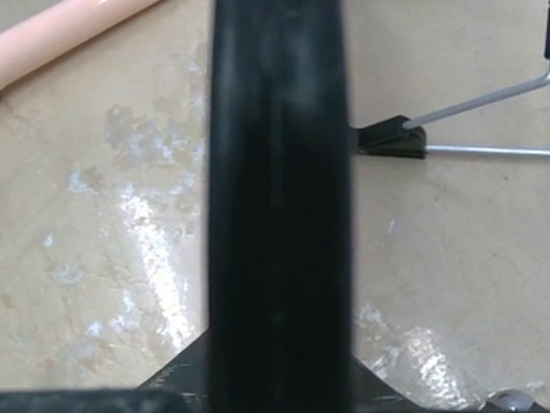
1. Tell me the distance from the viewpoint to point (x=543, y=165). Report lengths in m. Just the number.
0.356
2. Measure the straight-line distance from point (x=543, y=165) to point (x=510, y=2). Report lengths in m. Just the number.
0.127
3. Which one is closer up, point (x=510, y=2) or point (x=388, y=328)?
point (x=388, y=328)
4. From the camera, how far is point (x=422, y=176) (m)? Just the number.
0.369
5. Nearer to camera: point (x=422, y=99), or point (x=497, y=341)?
point (x=497, y=341)
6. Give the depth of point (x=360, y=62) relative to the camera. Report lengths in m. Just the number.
0.410
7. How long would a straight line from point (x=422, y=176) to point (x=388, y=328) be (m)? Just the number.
0.099
